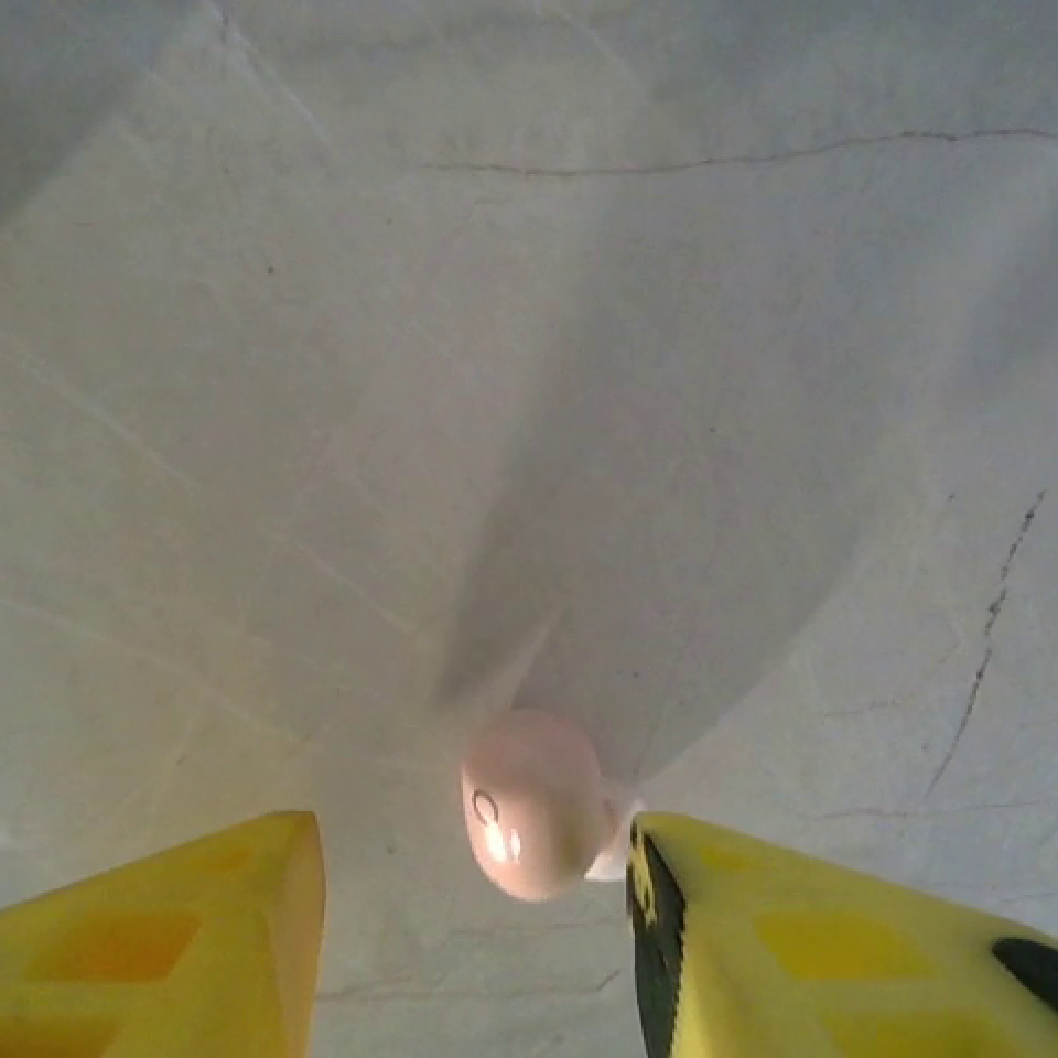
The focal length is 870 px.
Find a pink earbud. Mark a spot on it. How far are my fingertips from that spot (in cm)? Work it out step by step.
Where the fingertips would meet: at (475, 858), depth: about 9.3 cm
Pink earbud: at (547, 821), depth: about 9.4 cm
Forward = object depth - fingertip depth = 9.4 - 9.3 = 0.1 cm
Right of the fingertips: about 0.8 cm
Down from the fingertips: about -0.4 cm
Total distance = sqrt(forward^2 + right^2 + down^2) = sqrt(0.1^2 + 0.8^2 + (-0.4)^2) = 0.9 cm
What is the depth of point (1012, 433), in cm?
11.1
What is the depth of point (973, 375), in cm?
10.7
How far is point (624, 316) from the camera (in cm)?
9.3
